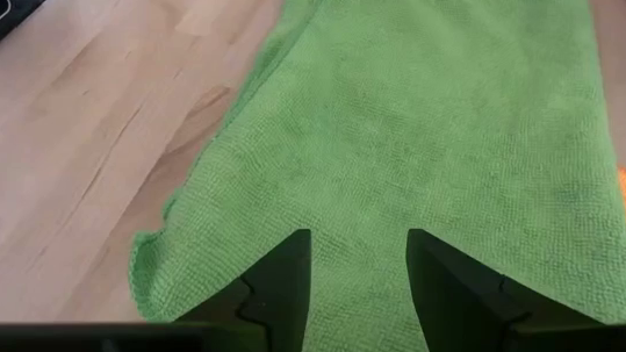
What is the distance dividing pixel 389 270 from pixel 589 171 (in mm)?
103

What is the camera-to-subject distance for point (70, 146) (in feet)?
0.693

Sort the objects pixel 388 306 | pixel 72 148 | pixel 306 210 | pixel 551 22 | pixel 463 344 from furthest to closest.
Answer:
1. pixel 551 22
2. pixel 72 148
3. pixel 306 210
4. pixel 388 306
5. pixel 463 344

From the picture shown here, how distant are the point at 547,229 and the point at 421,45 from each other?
13.3 centimetres

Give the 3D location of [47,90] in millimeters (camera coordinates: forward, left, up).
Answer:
(233, 160, 52)

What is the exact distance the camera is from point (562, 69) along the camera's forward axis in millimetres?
214

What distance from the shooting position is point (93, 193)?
19.7 cm

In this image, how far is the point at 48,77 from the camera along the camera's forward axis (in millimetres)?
238

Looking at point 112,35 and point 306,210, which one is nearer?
point 306,210

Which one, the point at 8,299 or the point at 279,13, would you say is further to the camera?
the point at 279,13

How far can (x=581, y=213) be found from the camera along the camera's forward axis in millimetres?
154

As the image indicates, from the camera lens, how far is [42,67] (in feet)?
0.795

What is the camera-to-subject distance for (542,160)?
0.580 feet

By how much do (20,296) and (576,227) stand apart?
0.244 metres

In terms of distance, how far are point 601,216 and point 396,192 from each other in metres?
0.085

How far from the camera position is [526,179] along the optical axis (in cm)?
17.4

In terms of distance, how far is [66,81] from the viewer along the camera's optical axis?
235 mm

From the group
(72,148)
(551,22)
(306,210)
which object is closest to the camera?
(306,210)

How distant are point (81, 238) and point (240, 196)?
8.8cm

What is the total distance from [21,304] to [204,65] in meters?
0.155

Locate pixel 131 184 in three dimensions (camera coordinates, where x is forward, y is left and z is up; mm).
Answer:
(199, 93, -4)

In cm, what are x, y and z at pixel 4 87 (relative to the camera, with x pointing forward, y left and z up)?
(23.5, 18.7, 5.4)

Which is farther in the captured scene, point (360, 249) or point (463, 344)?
point (360, 249)
